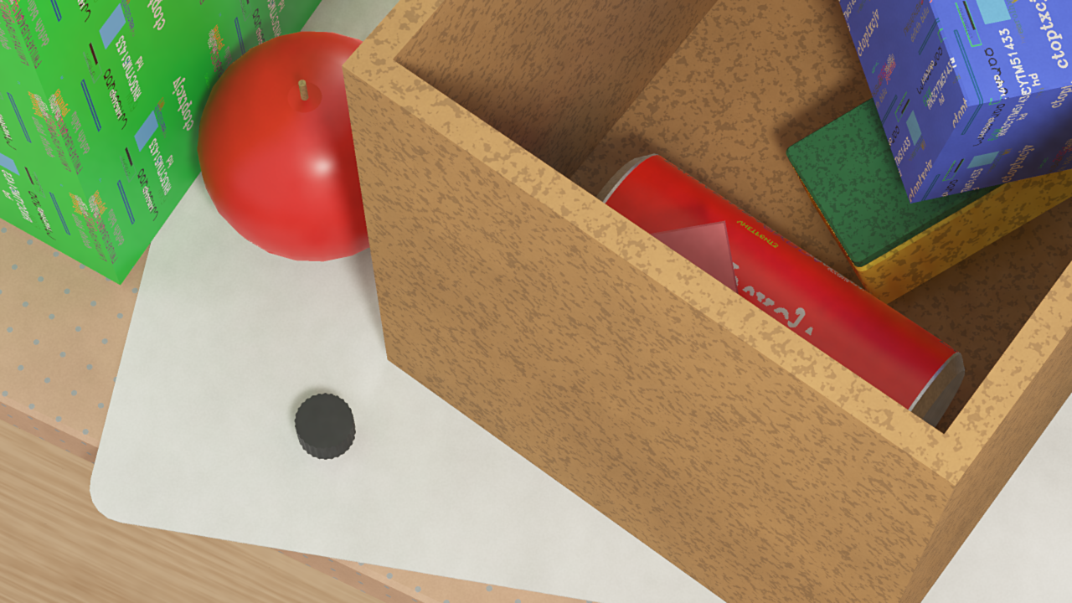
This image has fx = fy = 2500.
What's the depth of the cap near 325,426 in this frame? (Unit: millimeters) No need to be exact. 864 mm
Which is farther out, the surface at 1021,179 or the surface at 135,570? the surface at 135,570
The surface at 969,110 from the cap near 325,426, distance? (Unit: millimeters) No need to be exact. 250 mm
